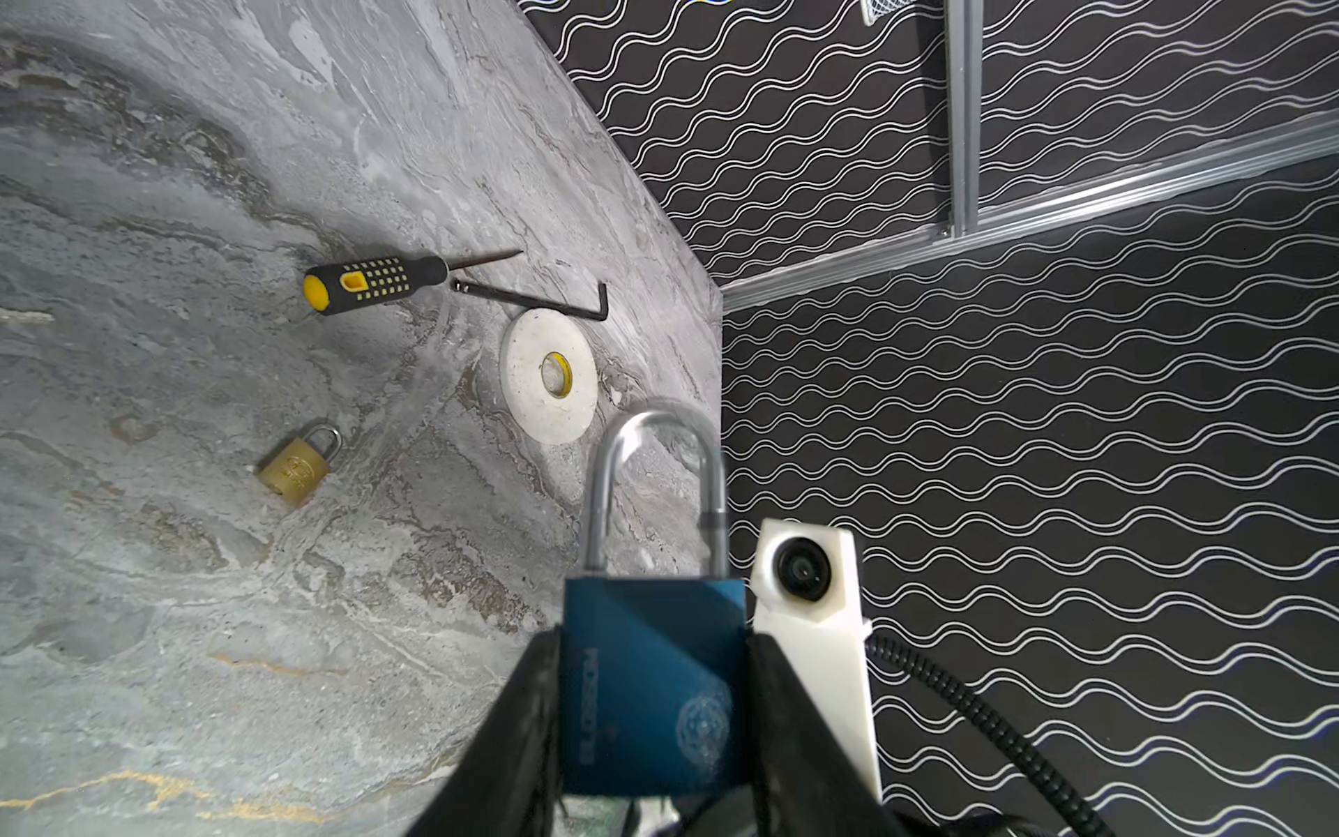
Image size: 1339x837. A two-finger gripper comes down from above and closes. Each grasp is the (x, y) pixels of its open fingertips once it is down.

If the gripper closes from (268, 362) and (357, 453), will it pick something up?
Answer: No

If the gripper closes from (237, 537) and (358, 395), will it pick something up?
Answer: Yes

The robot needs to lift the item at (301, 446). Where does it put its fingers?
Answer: [[266, 428], [338, 485]]

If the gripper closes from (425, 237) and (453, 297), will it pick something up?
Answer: No

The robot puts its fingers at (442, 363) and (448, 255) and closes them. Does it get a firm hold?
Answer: No

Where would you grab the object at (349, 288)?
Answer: [[363, 246], [393, 320]]

